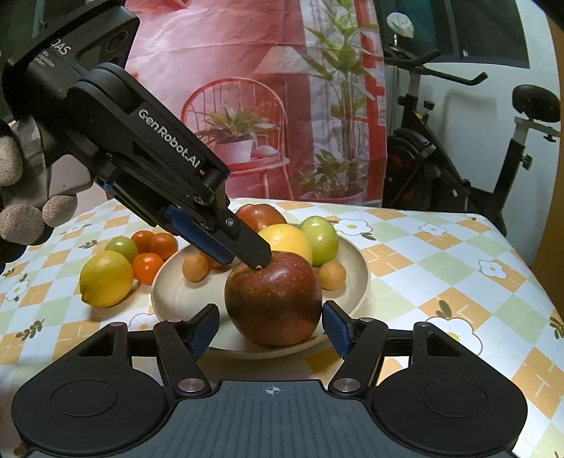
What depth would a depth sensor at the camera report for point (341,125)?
1027 mm
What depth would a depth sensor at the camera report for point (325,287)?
226 mm
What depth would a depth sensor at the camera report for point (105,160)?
113 mm
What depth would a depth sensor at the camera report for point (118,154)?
105 mm
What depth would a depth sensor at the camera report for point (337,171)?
1119 mm
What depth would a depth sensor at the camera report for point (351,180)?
1159 mm
